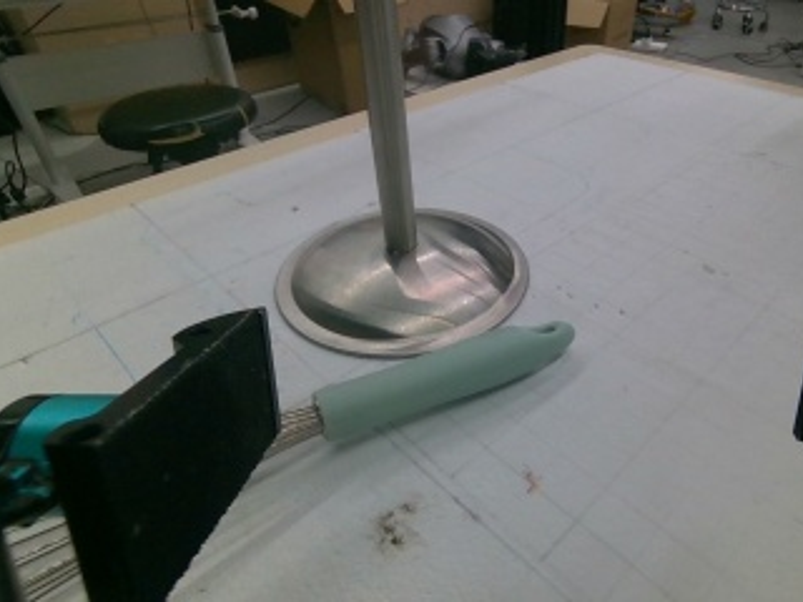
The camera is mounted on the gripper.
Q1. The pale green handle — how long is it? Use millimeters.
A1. 122

